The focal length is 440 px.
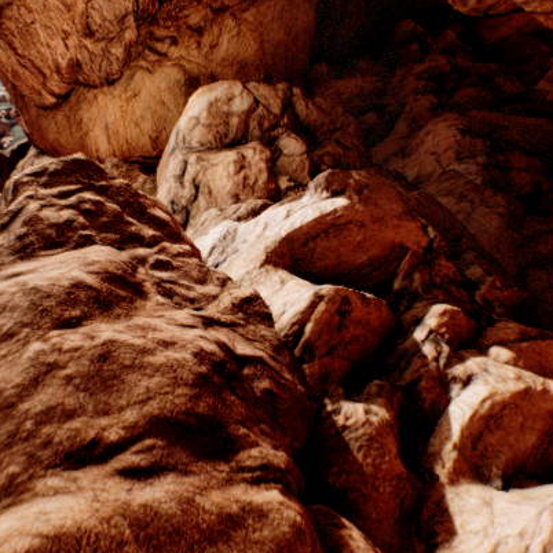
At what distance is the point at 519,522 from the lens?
31.4 feet

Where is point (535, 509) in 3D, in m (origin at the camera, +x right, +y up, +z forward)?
(4.91, -4.48, 9.44)

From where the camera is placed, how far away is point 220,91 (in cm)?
2424

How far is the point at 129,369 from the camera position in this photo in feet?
27.7

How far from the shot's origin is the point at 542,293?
64.2ft

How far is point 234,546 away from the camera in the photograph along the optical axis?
273 inches

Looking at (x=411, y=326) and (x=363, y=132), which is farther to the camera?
(x=363, y=132)

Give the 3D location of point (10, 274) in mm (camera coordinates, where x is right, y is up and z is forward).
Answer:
(-6915, 57, 10593)

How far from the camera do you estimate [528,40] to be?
36273 mm

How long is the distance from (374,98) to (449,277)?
2626 cm

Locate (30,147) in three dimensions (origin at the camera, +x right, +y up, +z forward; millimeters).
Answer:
(-23324, 12227, 38589)

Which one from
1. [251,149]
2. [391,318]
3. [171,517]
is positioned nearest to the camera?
[171,517]

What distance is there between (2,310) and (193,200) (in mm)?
15375

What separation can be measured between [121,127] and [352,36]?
19.9 metres

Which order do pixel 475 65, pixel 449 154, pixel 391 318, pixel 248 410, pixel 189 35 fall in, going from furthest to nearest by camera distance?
pixel 475 65 → pixel 189 35 → pixel 449 154 → pixel 391 318 → pixel 248 410

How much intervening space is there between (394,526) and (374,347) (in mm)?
4390

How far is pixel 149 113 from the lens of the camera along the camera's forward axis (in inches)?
1162

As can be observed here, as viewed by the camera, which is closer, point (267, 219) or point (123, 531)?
point (123, 531)

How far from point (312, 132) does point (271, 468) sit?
84.0 feet

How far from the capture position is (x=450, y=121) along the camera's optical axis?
2760cm

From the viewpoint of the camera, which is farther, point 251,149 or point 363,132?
point 363,132

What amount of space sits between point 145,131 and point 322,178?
66.7 ft

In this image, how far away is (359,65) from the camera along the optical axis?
37335mm
